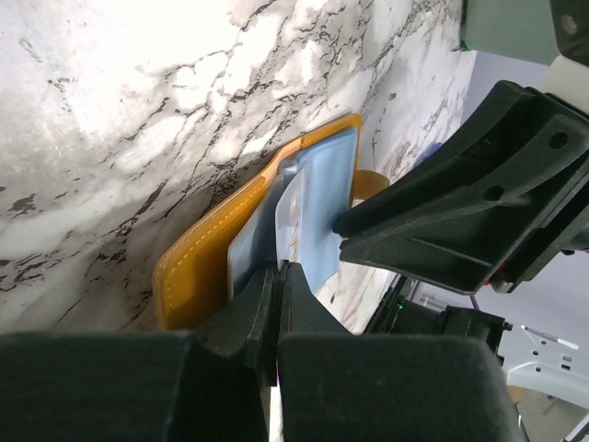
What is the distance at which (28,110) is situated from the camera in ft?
0.235

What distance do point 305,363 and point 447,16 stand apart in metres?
0.382

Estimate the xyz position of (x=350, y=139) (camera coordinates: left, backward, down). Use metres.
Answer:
(-0.028, -0.195, -0.046)

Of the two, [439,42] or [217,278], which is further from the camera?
[439,42]

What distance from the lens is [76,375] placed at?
3.1 centimetres

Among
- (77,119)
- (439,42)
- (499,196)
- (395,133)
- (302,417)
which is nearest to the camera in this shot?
(302,417)

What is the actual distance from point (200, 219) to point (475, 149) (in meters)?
0.153

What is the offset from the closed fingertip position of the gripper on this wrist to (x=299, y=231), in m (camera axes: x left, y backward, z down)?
(-0.008, -0.023, -0.016)

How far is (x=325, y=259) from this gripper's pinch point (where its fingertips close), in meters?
0.066

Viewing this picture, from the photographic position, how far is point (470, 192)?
0.562 ft

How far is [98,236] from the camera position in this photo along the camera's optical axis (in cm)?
9.3

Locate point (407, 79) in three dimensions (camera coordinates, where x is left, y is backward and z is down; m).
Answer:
(-0.085, -0.277, -0.113)

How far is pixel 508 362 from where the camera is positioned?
1.357 ft

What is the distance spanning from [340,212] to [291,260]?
0.204 feet

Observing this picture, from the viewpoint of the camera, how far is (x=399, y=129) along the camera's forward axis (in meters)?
0.301

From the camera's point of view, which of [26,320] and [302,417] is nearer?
[302,417]

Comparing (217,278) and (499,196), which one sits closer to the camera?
(217,278)

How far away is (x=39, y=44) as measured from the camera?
7.0cm

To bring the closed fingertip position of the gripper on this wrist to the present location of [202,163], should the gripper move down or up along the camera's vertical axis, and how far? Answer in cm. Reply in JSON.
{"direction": "up", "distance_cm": 3.9}

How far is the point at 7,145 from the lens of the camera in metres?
0.070

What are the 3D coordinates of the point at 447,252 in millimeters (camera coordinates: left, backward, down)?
(-81, -194, 15)

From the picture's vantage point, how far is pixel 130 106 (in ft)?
0.295

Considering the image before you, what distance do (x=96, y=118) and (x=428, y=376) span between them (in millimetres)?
87

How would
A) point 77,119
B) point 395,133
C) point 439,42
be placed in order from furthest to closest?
1. point 439,42
2. point 395,133
3. point 77,119

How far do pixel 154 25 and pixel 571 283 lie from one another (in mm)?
809

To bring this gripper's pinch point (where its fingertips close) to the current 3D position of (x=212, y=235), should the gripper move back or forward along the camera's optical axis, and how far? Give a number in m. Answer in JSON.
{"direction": "back", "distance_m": 0.038}
